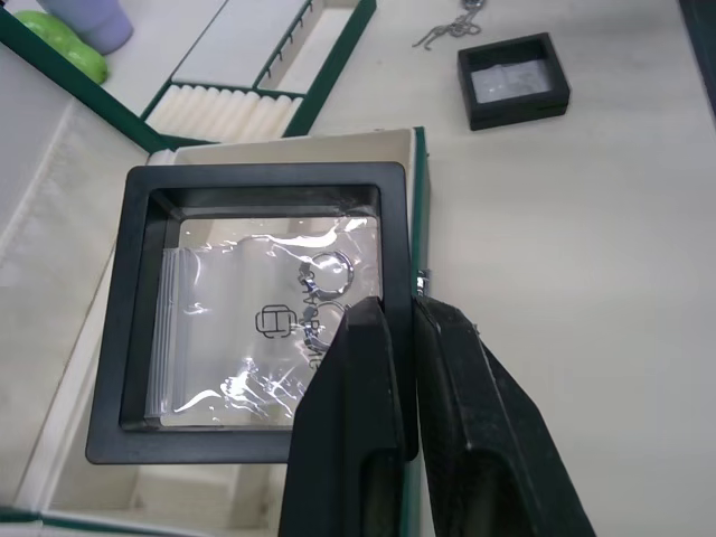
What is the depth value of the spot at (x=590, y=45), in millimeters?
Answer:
approximately 333 mm
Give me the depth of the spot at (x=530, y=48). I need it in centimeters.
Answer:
approximately 32.3 cm
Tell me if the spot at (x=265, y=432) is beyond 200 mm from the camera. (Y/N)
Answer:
N
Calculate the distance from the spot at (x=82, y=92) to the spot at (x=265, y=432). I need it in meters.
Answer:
approximately 0.251 m
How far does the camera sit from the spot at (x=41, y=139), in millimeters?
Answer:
approximately 241 mm
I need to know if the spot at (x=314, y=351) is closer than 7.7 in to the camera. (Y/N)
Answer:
Y
